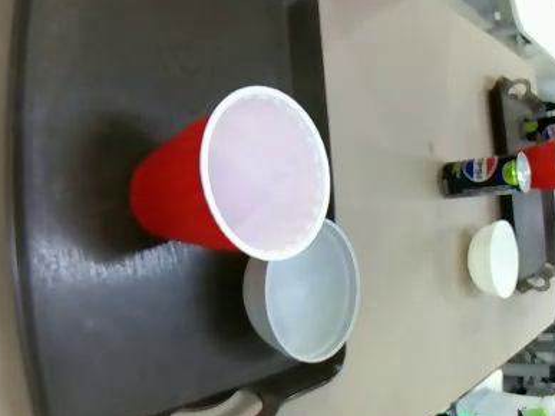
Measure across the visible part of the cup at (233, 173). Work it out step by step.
True size ≈ 9.5 cm
Edge pixels: (217, 249), (252, 86)
Size in pixels = sqrt((252 - 217)^2 + (249 - 86)^2) = 167 px
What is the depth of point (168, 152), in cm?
30.0
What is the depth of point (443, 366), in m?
0.70
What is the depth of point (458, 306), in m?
0.74
